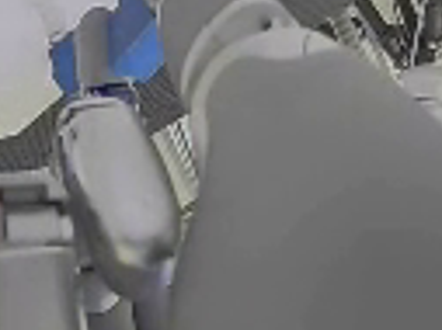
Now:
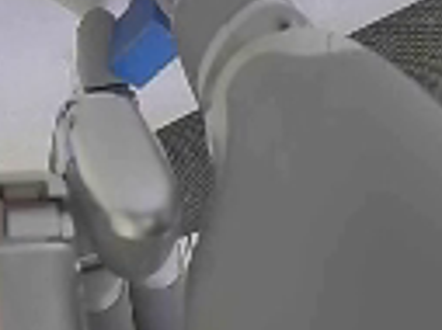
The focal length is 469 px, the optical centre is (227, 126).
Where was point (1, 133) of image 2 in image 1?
out of view
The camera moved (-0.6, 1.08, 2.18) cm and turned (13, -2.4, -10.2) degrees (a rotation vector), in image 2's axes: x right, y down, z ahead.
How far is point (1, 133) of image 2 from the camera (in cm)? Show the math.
Match in image 1: out of view, so can't triangulate
Estimated depth: about 22.5 cm
